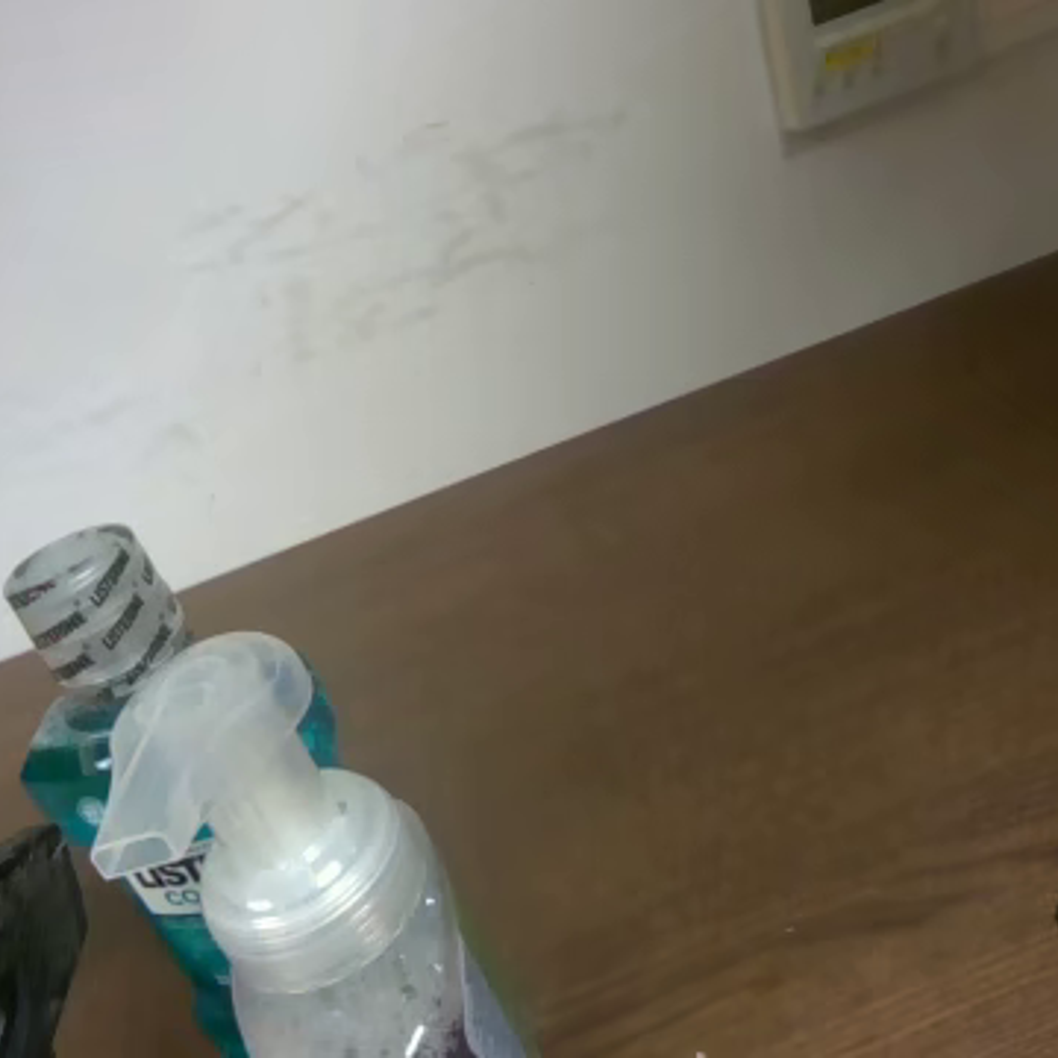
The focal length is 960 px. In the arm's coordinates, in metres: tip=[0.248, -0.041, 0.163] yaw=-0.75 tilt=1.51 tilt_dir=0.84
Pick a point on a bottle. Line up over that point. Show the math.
Bottle: pixel (89, 598)
Where the gripper would land: below the image
Gap right in the image ~ -0.108 m
Gap up in the image ~ 0.114 m
Image right, in the arm's axes = (cos(yaw), sin(yaw)) = (cos(-0.75), sin(-0.75)) = (0.732, -0.682)
Image up, in the arm's axes = (-sin(yaw), cos(yaw)) = (0.682, 0.732)
Move = gap right * image right + gap up * image up = -0.108 * (0.732, -0.682) + 0.114 * (0.682, 0.732) = (-0.001, 0.157) m
New position = tip + move = (0.248, -0.041) + (-0.001, 0.157) = (0.247, 0.116) m
Length of the move = sqrt((-0.001)**2 + 0.157**2) = 0.157 m
Already lined up (within 0.02 m)? 0.157 >= 0.02, so no
